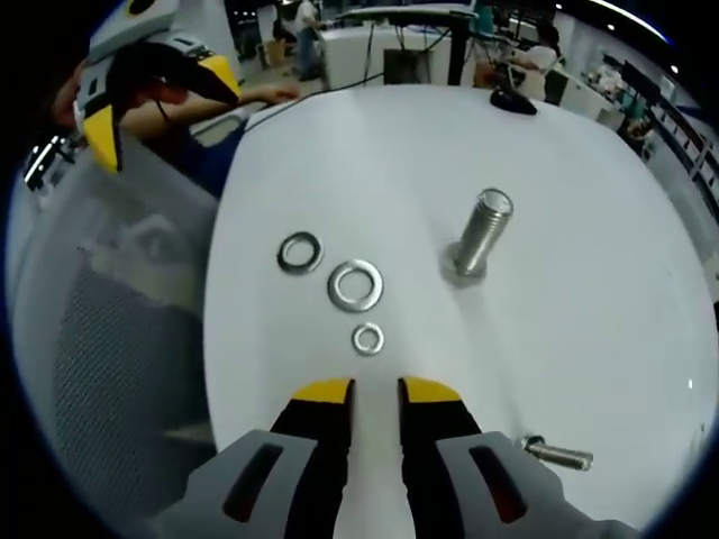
Distance, the small steel washer at pixel 366,338 to the spot at pixel 485,335?

Around 7.5 centimetres.

Estimate the distance from the camera to the spot at pixel 164,234.

Around 15.7 centimetres.

Need the closer of the spot at pixel 319,162 and the spot at pixel 551,250 to the camera.

The spot at pixel 551,250.

Measure the spot at pixel 319,162 to the large steel washer at pixel 356,285, straight line.

Around 14.5 centimetres.

Between the large steel washer at pixel 356,285 and the spot at pixel 354,79, what's closest to the camera?

The large steel washer at pixel 356,285.

Camera distance of the small steel washer at pixel 366,338?

Around 13.8 centimetres.

